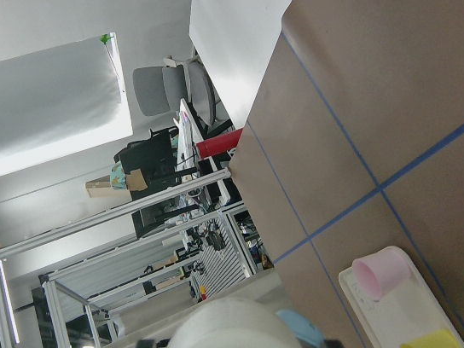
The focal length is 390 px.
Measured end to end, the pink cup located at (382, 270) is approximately 0.098 m.
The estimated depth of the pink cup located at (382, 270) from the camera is 0.695 m.
